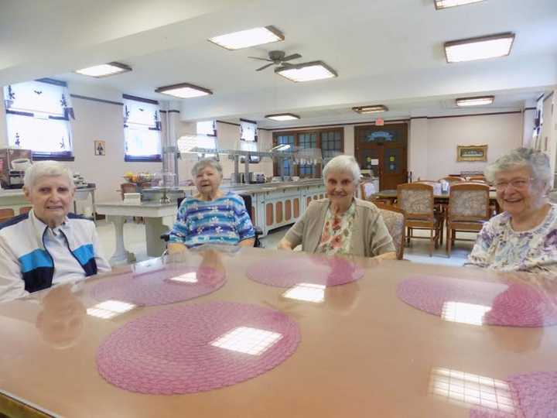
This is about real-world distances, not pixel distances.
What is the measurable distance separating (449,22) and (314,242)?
3775 mm

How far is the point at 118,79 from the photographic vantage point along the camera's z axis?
6.81 meters

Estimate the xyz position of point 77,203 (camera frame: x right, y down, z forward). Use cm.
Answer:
(-387, -10, 712)

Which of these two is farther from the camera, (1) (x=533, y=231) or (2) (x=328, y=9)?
(2) (x=328, y=9)

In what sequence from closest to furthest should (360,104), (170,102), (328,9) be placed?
(328,9) → (360,104) → (170,102)

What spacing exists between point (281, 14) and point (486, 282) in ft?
9.36

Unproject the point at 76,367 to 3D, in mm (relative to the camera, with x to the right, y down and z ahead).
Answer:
(-411, 321, 749)

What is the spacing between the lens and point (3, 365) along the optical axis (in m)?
0.76

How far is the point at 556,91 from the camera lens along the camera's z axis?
20.2 ft

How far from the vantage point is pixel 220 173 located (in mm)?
2592

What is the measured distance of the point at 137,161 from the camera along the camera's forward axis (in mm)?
8359

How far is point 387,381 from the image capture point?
2.24 feet

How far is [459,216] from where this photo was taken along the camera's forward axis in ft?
14.5

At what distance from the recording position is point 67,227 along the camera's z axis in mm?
1654

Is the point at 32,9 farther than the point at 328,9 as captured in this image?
Yes

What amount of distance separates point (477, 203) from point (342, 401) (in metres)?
4.35

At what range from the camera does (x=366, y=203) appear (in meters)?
2.04

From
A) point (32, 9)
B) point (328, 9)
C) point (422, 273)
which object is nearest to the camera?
point (422, 273)

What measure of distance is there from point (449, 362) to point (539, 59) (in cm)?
691

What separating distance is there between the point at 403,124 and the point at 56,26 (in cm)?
964

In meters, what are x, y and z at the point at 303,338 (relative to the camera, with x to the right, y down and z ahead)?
(0.06, 0.30, 0.86)

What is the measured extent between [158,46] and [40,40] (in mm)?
1451

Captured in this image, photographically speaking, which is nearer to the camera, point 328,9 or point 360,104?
point 328,9
